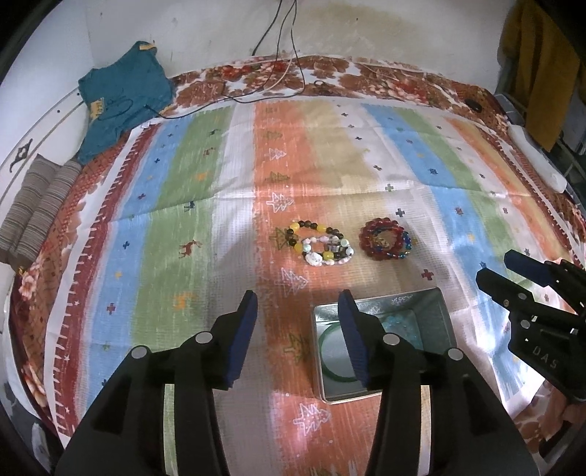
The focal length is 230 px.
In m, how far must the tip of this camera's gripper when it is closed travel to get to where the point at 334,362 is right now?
0.14

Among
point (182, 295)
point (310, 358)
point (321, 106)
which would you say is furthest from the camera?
point (321, 106)

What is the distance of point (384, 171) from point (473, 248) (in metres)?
0.22

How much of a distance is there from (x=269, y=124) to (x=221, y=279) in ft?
1.27

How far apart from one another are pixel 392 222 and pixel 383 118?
0.39 meters

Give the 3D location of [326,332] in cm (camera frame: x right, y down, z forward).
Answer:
(3.3, 10.3, 23.9)

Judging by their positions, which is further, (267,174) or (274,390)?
(267,174)

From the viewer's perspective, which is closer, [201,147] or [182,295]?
[182,295]

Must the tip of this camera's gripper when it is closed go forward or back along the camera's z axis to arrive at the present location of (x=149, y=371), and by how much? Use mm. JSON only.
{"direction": "back", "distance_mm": 76}

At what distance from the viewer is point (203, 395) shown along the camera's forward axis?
0.05 meters

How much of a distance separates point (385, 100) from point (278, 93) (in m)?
0.36

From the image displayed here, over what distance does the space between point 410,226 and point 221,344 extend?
0.33m

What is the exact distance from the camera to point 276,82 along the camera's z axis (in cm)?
63.7

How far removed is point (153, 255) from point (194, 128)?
0.38 metres

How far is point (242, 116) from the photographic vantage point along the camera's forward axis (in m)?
0.51

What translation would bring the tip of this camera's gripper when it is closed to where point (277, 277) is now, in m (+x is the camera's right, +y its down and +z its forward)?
(-0.024, 0.010, 0.145)

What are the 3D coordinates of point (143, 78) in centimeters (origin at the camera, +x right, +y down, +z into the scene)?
(-60.7, -64.1, 55.0)

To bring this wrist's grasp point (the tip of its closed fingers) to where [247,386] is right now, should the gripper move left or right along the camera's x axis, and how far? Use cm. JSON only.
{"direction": "left", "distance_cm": 5.2}

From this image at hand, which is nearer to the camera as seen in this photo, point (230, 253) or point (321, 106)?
point (230, 253)

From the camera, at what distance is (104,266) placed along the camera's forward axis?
275 mm

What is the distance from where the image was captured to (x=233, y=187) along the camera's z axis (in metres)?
0.36

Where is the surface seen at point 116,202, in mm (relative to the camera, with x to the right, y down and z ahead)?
(-378, -81, 355)

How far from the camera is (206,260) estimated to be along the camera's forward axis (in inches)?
11.33

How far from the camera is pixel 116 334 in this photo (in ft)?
0.70

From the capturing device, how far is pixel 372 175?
0.39 metres

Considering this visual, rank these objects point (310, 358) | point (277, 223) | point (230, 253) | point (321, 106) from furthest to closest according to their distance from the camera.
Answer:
point (321, 106)
point (277, 223)
point (230, 253)
point (310, 358)

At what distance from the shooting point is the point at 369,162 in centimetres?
40.9
